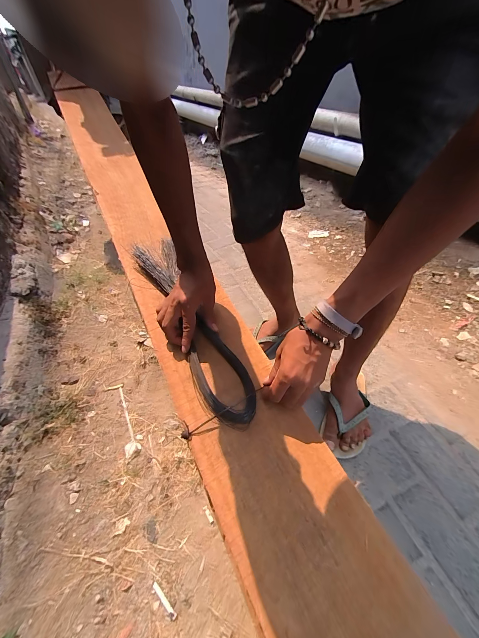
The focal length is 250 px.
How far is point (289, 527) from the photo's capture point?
30.7 cm

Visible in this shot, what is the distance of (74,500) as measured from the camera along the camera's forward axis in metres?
0.544

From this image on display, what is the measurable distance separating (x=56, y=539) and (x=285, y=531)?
494mm

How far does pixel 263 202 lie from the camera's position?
44.5cm

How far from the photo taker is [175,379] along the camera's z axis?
16.55 inches

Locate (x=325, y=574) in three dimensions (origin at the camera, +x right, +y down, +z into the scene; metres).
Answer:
(0.097, 0.292, 0.282)

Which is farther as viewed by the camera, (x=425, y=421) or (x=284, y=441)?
(x=425, y=421)

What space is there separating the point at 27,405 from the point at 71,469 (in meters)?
0.237

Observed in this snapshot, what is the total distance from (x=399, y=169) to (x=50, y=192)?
99.11 inches

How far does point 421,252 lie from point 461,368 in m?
0.722

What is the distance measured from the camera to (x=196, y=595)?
0.450 metres

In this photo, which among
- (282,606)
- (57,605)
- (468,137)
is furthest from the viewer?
(57,605)

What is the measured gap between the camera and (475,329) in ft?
2.777

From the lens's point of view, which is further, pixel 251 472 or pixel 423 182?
pixel 251 472

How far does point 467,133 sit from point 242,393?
39.9 cm

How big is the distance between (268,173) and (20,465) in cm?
81.7

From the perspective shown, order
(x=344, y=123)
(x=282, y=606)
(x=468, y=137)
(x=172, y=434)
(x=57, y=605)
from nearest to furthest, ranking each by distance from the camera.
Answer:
(x=468, y=137)
(x=282, y=606)
(x=57, y=605)
(x=172, y=434)
(x=344, y=123)

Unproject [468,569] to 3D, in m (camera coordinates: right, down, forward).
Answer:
(0.433, 0.475, 0.470)

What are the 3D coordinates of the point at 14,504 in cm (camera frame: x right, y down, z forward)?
(-47.0, 38.8, 51.8)

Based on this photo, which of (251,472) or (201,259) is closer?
(251,472)

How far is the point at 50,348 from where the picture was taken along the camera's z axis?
33.15 inches

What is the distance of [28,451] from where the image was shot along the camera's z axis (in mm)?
598

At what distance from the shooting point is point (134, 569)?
470mm
